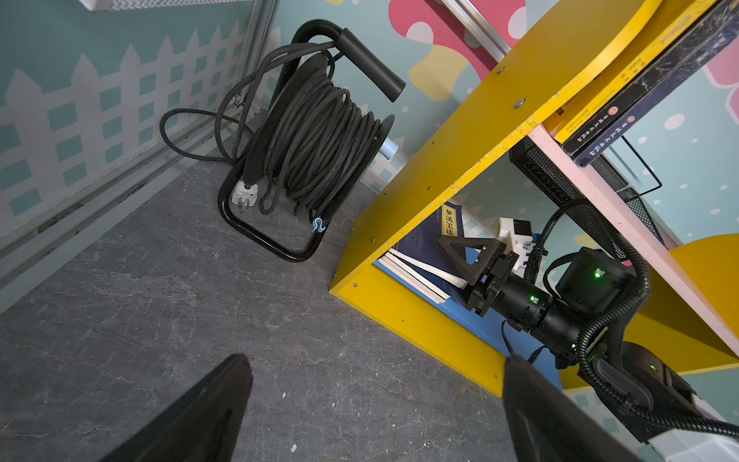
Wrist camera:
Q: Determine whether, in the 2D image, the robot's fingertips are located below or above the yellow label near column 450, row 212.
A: below
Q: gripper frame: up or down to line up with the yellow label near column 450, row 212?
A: down
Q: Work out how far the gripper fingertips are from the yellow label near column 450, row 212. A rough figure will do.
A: 0.42 meters
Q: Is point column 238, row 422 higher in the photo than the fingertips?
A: no
